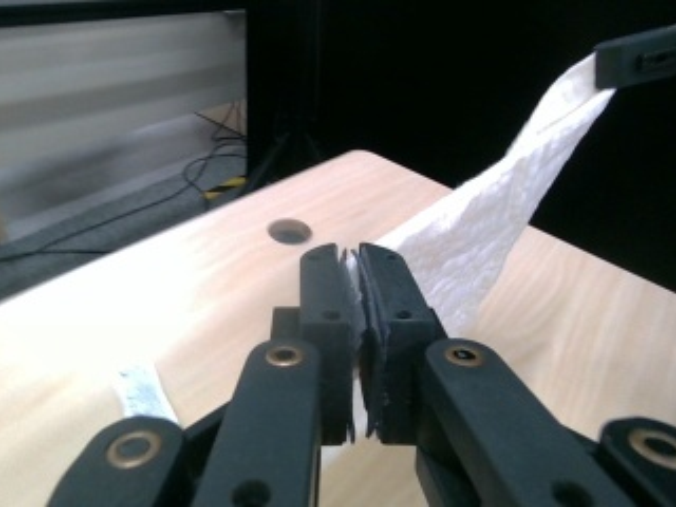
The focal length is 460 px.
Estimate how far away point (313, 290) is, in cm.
8.8
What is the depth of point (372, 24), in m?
1.100
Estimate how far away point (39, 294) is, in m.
0.396
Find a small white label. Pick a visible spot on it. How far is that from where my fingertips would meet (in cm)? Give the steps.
Where the fingertips would meet: pixel (346, 279), depth ≈ 11.2 cm
Small white label: pixel (140, 389), depth ≈ 33.5 cm
Forward = object depth - fingertip depth = 33.5 - 11.2 = 22.3 cm
Right of the fingertips ≈ -12.9 cm
Down from the fingertips ≈ 9.4 cm
Total distance = sqrt(forward^2 + right^2 + down^2) = sqrt(22.3^2 + (-12.9)^2 + 9.4^2) = 27.4 cm
